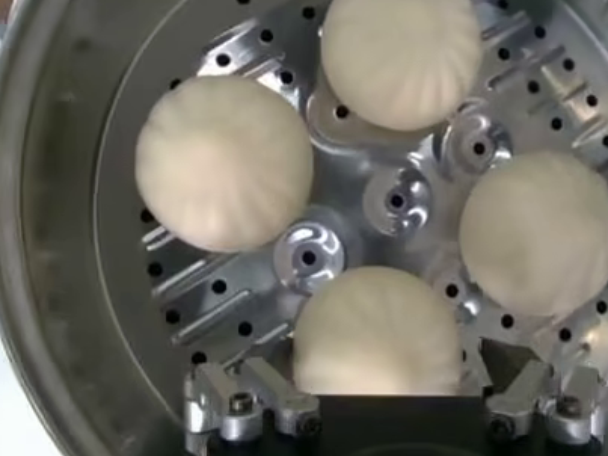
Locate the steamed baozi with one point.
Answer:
(379, 332)

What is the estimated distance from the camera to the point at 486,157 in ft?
0.786

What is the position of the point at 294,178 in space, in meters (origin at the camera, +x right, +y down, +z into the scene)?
(-0.003, -0.021, 0.218)

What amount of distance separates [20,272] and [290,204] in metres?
0.102

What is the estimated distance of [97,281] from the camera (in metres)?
0.229

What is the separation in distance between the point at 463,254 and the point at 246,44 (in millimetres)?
149

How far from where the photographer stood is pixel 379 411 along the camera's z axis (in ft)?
0.508

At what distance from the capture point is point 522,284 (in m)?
0.210

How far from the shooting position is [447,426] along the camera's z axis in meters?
0.146

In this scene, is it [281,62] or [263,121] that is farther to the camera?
[281,62]

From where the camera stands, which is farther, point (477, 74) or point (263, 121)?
point (477, 74)

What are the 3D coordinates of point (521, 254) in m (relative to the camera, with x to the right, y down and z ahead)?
(0.095, 0.012, 0.207)

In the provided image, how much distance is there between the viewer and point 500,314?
0.238 meters

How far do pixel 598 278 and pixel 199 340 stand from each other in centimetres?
18.3

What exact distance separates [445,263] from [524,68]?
0.108 meters

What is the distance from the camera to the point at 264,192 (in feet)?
0.700

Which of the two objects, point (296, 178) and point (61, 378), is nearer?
point (61, 378)

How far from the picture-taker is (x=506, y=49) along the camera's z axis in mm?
245
